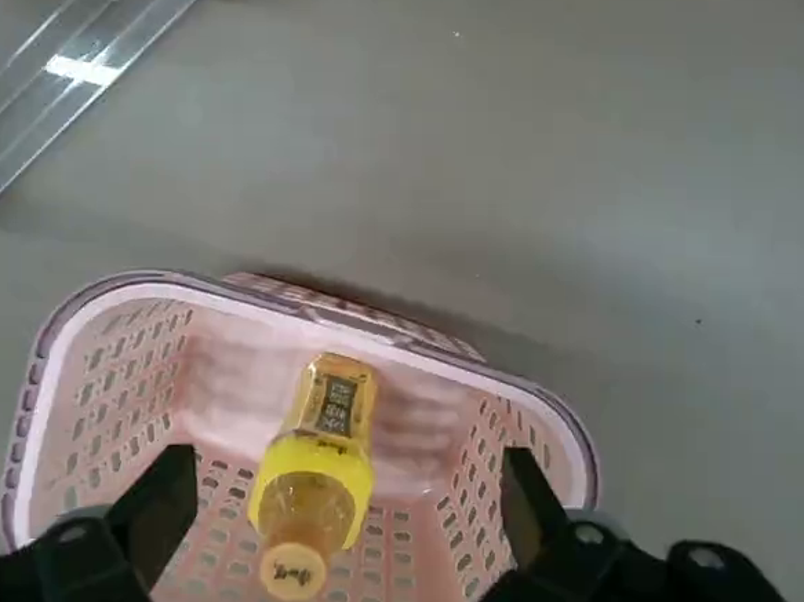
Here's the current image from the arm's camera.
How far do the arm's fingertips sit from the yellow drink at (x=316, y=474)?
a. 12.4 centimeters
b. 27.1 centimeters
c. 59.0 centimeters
a.
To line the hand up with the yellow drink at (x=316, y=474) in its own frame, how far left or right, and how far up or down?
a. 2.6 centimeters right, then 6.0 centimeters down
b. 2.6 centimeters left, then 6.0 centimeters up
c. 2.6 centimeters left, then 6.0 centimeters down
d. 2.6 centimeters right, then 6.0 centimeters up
c.
